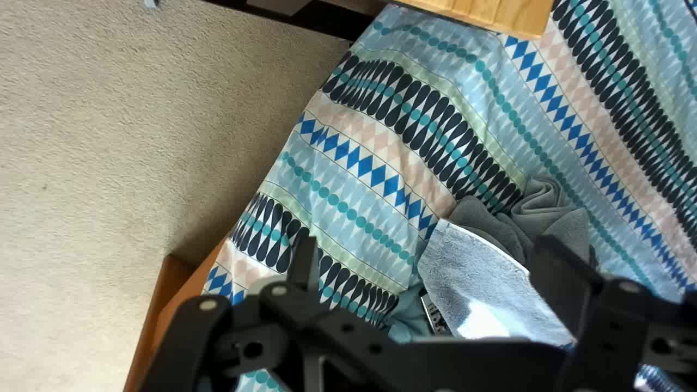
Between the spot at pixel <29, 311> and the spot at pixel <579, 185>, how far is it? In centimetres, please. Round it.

141

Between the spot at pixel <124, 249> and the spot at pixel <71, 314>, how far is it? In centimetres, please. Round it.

25

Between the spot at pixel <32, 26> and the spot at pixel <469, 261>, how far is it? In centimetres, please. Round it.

109

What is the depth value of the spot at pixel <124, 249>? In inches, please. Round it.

44

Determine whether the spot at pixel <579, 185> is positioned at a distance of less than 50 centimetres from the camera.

no

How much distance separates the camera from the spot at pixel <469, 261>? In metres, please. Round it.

0.64

